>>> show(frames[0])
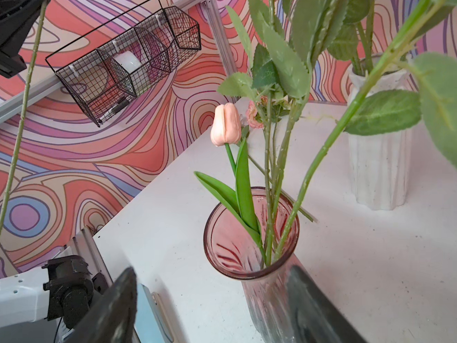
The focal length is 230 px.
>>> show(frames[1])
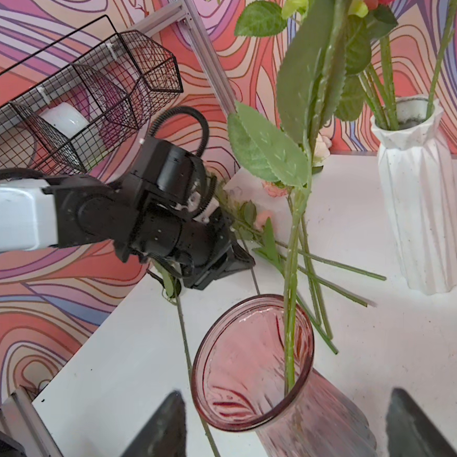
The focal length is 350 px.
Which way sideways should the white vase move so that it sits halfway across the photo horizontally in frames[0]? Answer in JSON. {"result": "left"}
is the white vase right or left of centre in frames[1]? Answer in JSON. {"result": "right"}
